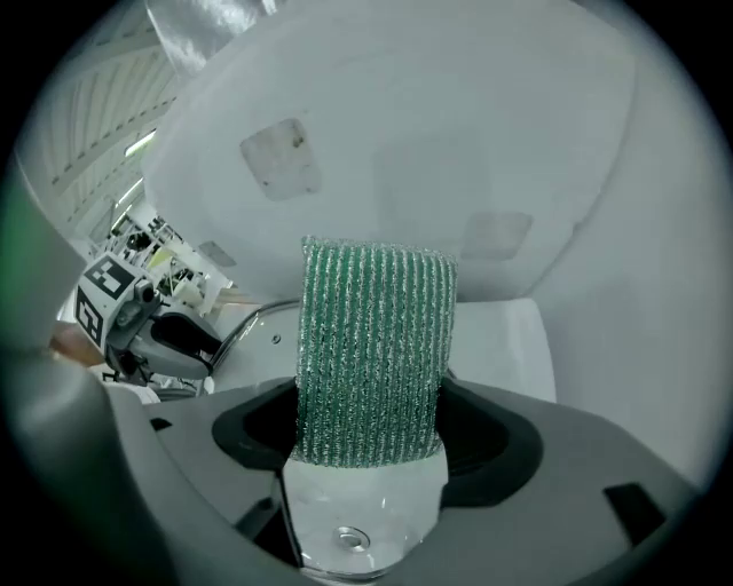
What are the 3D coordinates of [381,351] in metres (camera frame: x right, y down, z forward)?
(0.006, 0.027, 0.075)

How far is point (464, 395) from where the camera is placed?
0.06 metres

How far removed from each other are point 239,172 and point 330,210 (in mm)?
88

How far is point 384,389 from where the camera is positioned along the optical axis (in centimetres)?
7.3

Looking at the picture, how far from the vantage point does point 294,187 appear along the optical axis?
0.12 m

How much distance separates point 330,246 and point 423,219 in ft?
0.29

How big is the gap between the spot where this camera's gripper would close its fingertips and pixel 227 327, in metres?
0.24

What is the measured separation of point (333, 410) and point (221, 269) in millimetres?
325

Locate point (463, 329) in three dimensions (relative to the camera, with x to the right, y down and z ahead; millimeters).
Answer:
(85, 33, 142)

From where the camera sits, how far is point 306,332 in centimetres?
7.4

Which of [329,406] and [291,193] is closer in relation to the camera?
[329,406]

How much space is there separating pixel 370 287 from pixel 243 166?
0.15 m

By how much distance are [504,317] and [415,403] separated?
0.12 meters

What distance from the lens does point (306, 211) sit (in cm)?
14.1

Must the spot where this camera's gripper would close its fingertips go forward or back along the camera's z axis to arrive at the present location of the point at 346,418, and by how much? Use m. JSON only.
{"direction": "back", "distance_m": 0.037}

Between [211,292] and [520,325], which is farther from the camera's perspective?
[211,292]

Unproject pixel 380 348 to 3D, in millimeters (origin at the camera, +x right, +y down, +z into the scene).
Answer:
(5, 25, 75)

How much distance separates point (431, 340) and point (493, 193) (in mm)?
111

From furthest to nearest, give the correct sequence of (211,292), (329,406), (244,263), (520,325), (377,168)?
(211,292) → (244,263) → (520,325) → (377,168) → (329,406)

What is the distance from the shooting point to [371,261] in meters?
0.08

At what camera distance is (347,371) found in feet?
0.24

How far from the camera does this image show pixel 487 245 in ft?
0.44

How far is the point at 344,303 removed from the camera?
77mm

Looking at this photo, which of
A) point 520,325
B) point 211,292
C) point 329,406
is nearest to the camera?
point 329,406

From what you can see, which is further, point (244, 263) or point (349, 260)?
point (244, 263)

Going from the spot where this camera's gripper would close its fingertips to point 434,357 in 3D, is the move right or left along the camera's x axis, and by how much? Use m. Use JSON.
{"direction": "right", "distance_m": 0.039}

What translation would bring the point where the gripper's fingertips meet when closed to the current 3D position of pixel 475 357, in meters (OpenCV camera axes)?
(0.097, 0.002, 0.020)
